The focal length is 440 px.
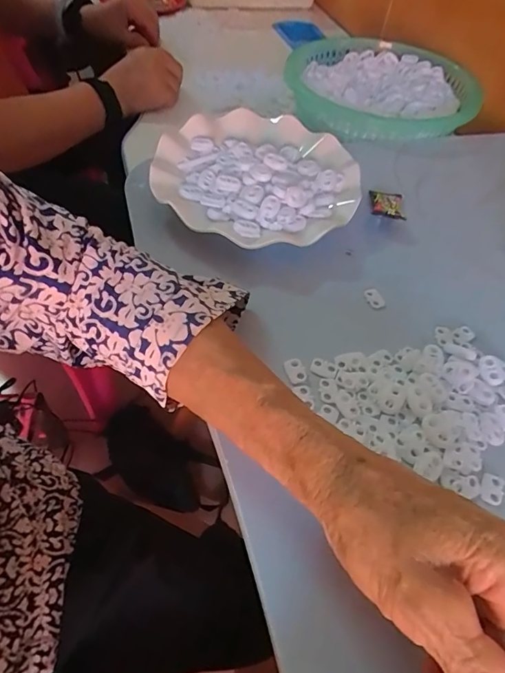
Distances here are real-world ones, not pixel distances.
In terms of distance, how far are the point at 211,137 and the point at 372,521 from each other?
382 mm

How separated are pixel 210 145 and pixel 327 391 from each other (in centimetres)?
27.1

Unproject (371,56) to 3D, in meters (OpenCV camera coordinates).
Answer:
(0.184, -0.430, 0.681)

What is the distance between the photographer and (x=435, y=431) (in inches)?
11.15

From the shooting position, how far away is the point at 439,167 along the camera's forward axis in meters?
0.49

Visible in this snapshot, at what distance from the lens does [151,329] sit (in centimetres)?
25.6

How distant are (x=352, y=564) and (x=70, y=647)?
0.33 m

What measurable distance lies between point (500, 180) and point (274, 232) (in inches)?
11.68

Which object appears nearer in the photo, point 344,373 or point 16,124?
point 344,373

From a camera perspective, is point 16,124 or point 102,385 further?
point 102,385

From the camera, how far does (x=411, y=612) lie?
0.515 ft

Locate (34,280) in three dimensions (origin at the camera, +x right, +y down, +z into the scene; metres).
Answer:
(-0.125, -0.032, 0.254)

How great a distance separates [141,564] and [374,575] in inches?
12.93

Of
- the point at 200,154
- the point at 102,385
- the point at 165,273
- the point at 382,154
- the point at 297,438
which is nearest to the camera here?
the point at 297,438

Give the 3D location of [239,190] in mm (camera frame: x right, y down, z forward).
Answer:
(-11, -127, 386)

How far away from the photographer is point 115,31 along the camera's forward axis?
772 millimetres

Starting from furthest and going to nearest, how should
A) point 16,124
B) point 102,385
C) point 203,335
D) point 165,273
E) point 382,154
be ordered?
point 102,385 → point 16,124 → point 382,154 → point 165,273 → point 203,335

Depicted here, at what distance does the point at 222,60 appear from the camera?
2.853ft

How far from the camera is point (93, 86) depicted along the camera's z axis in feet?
1.95

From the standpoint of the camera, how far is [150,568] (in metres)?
0.43

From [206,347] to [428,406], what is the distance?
152 mm

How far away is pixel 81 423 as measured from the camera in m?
1.00

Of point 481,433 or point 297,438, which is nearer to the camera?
point 297,438
